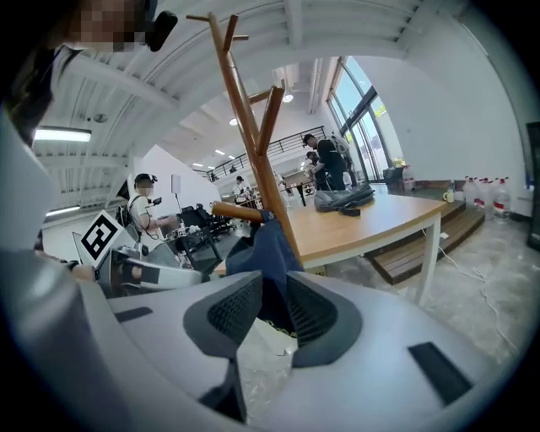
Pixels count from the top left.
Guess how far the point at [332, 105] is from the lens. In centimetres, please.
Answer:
Roughly 441.7 cm.
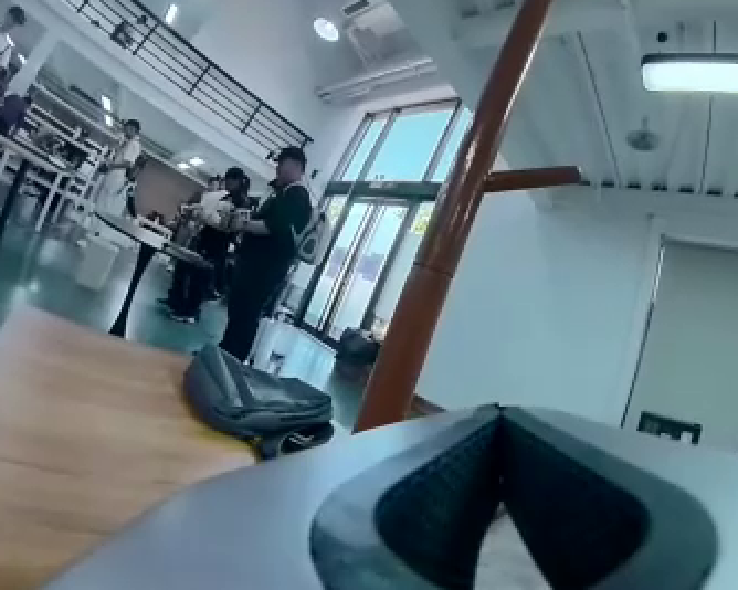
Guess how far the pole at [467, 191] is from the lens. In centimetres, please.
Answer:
Roughly 22.8 cm.
